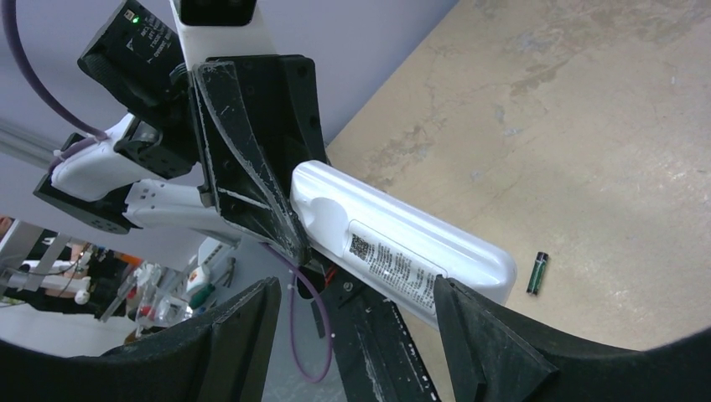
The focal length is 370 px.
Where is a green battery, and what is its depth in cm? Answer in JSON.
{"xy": [542, 259], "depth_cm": 35.8}
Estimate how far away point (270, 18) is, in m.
0.616
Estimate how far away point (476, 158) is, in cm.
47.7
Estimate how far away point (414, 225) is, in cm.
16.4
